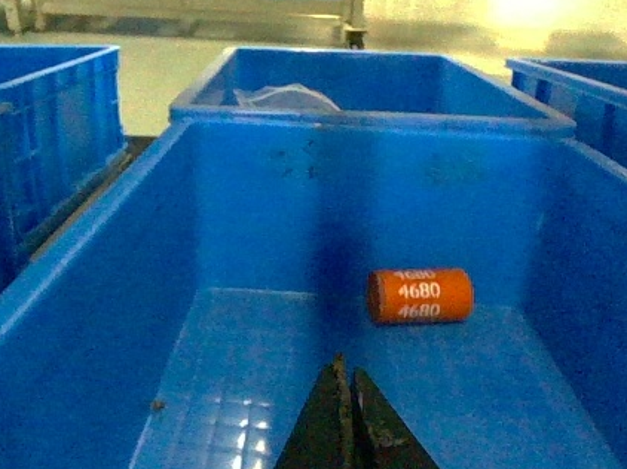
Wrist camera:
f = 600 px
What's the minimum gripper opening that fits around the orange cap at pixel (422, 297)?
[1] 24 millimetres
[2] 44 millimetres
[2]
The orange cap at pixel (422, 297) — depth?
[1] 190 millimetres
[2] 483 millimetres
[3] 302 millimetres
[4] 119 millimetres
[2]
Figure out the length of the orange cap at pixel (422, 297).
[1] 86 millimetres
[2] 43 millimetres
[1]
